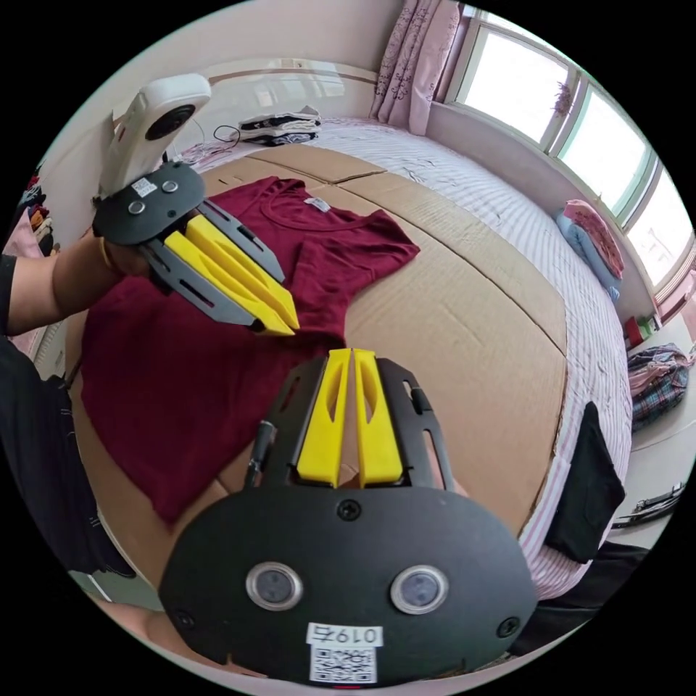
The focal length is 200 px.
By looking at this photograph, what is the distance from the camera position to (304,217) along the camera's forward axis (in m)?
0.532

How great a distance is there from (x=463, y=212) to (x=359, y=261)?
2.431 feet

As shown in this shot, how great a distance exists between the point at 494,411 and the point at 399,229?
54.1cm

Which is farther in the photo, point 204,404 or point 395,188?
point 395,188

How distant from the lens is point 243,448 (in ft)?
0.955

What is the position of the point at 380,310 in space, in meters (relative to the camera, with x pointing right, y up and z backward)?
(0.068, 0.097, -0.424)

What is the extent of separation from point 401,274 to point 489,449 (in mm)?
455

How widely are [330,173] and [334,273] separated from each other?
739 mm

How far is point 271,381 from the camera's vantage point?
330 mm

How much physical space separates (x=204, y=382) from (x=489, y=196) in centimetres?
211.6

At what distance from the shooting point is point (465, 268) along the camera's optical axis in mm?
537

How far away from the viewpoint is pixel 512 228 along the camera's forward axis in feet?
2.919

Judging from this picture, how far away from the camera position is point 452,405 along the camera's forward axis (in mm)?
357

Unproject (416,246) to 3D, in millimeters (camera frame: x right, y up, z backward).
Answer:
(196, 315, -515)

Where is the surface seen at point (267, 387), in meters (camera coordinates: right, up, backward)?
(-0.138, -0.055, -0.326)

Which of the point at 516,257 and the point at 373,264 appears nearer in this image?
the point at 373,264

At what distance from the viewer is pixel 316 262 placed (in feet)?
1.428

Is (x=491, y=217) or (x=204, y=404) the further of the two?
(x=491, y=217)

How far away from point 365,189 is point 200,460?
1.028 metres

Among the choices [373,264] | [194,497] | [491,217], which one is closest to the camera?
[194,497]

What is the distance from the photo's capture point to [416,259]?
1.697 ft

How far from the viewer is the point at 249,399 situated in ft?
1.042

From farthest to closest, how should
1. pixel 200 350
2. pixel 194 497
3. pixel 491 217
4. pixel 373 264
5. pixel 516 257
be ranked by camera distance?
pixel 491 217
pixel 516 257
pixel 373 264
pixel 200 350
pixel 194 497
